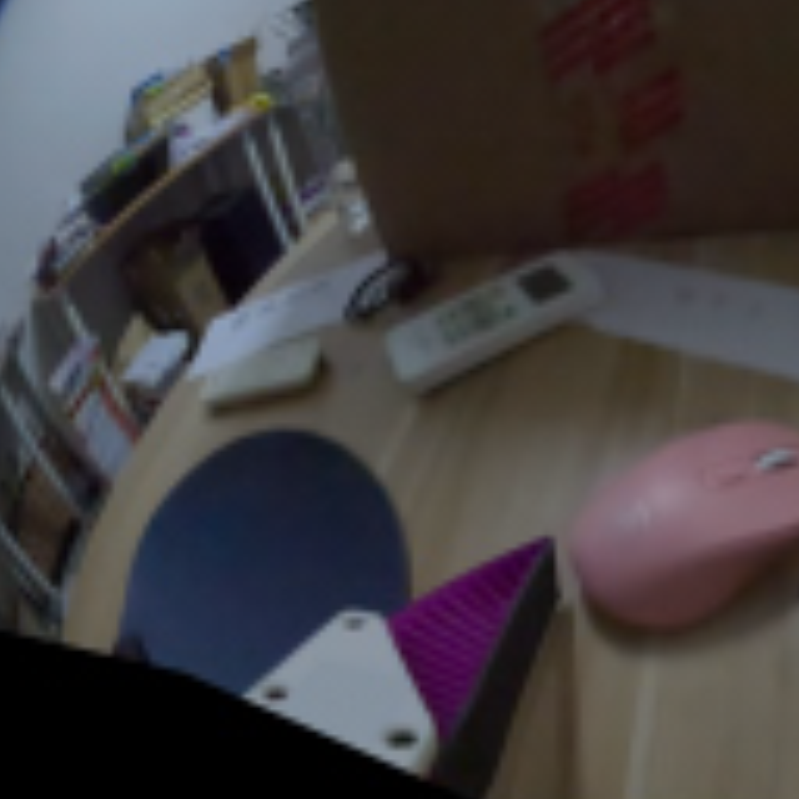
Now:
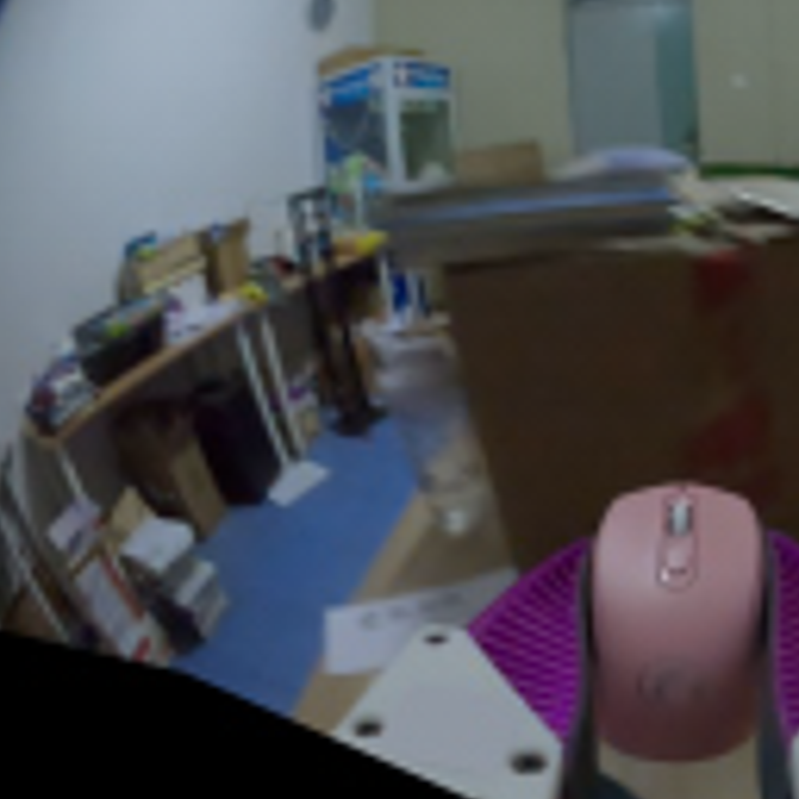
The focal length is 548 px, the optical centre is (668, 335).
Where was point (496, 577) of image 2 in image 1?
[368, 261]
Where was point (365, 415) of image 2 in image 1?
hidden
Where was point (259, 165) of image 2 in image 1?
out of view
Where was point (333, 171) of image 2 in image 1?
out of view
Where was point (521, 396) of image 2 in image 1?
[362, 3]
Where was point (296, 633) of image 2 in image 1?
hidden
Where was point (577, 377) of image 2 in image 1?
out of view
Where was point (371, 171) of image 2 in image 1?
out of view
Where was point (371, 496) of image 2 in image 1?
hidden
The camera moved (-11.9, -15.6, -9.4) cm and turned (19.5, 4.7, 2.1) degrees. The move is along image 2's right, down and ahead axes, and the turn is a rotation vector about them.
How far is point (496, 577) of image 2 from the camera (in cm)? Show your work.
Match in image 1: (368, 261)
Lens distortion: too large to triangulate
Depth by eye ≈ 49.1 cm
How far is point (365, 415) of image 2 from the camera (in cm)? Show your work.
Match in image 1: hidden, so can't triangulate
Depth by eye ≈ 233.5 cm
